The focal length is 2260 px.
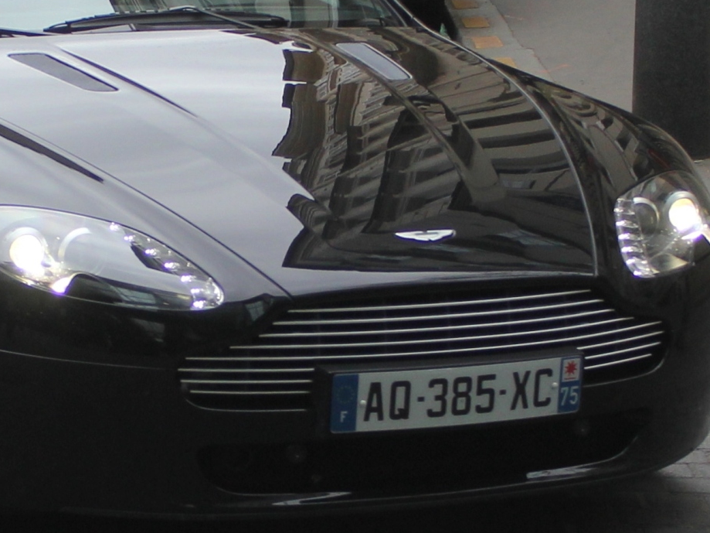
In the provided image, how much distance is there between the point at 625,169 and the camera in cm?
491

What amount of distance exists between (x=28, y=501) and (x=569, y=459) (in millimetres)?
1087

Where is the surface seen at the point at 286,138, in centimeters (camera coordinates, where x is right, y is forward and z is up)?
(-14, 476, 27)

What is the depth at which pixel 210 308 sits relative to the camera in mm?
4178

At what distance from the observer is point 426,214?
4475 mm

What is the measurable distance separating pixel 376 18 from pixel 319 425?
1941mm

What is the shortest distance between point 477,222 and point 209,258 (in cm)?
57

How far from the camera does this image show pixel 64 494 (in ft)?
14.2

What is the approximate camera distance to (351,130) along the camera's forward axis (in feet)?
15.9

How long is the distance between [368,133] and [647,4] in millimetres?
4696

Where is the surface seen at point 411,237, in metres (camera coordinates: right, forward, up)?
(0.11, 4.39, 0.06)

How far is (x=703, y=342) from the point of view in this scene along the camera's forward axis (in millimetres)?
4740

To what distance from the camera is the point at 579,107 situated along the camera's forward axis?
5.35 meters

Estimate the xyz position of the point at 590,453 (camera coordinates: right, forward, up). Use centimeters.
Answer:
(47, 463, -38)

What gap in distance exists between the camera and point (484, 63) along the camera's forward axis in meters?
5.60

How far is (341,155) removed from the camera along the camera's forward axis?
15.4 feet

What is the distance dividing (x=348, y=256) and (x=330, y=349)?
19cm

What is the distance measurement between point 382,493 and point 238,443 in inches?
12.9
